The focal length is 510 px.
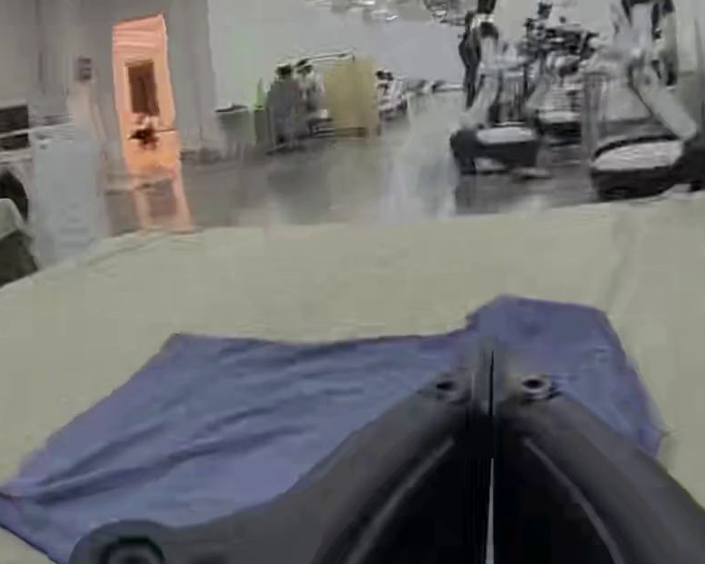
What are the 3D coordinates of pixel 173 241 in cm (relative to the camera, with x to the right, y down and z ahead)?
(-50.5, -9.1, 141.8)

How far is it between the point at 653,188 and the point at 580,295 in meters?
2.04

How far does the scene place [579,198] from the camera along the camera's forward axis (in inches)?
112.78

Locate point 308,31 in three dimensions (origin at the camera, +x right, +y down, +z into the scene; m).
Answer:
(-0.882, -4.007, 7.756)

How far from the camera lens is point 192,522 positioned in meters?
0.43

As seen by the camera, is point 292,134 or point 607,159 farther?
point 292,134

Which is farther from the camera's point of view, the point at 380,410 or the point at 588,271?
the point at 588,271

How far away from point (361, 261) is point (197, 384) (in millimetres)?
483

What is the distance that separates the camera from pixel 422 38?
287.39 inches

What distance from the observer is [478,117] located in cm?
391.4

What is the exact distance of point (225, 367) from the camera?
2.262 feet

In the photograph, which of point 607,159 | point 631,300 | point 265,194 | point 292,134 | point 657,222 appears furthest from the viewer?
point 292,134

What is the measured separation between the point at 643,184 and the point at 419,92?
19.226ft

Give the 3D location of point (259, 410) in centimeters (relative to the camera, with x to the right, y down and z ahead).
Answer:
(-11.0, 14.8, 58.9)

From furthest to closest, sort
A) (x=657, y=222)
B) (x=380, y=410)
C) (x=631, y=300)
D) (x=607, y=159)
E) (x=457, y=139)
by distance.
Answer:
(x=457, y=139) → (x=607, y=159) → (x=657, y=222) → (x=631, y=300) → (x=380, y=410)

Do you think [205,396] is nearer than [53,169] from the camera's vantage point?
Yes

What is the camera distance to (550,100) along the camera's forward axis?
4888 millimetres

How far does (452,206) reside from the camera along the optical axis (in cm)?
322.3

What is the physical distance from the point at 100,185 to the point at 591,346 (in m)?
3.25

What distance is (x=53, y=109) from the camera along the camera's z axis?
23.201 feet

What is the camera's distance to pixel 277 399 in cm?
60.3

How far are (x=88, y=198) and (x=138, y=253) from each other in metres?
2.00

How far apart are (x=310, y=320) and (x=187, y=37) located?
745.0cm
